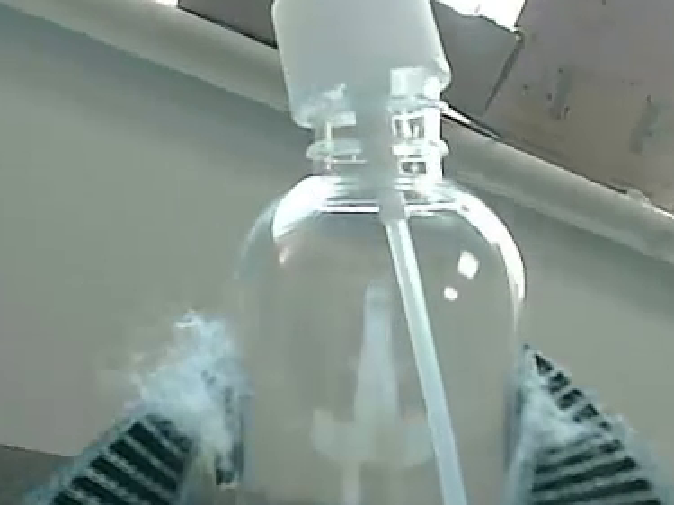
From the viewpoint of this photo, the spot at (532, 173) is 49.8 cm away.
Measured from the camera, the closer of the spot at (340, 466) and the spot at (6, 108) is the spot at (340, 466).
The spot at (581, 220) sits 52.2 cm from the camera.
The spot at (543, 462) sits 10.3 cm from the camera.
